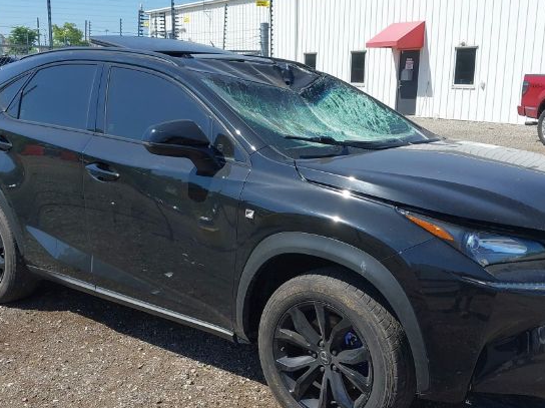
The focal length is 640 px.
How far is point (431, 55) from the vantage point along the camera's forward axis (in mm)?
21247

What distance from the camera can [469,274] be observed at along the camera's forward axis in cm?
253

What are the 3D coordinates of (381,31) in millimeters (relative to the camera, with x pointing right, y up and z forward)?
(3795, 6000, 22660)

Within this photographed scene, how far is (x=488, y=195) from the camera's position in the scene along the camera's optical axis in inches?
109

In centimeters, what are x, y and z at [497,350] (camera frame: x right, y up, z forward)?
(90, -59, 255)

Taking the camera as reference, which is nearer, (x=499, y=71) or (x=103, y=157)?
(x=103, y=157)

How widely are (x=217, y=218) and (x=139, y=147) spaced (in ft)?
2.38

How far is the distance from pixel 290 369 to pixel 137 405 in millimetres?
874

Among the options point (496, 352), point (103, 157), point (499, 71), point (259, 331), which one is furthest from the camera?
point (499, 71)

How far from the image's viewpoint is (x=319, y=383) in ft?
9.96

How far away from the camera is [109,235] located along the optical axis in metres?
3.72

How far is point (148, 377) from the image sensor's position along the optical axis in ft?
11.9

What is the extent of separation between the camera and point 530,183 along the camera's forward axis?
3004 millimetres

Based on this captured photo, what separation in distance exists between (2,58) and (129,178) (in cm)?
1128

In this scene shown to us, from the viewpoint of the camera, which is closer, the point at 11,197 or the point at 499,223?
the point at 499,223

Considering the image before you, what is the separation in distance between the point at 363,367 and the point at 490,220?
2.83 feet

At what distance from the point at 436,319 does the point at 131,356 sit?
6.72ft

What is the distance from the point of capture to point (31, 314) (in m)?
4.52

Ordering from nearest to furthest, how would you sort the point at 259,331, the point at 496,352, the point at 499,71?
the point at 496,352
the point at 259,331
the point at 499,71

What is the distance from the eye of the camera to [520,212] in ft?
8.87

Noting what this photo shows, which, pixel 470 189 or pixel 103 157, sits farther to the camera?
pixel 103 157

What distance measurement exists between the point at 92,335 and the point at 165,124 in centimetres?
171

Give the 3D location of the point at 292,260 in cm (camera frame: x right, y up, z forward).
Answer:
(9, -27, 309)
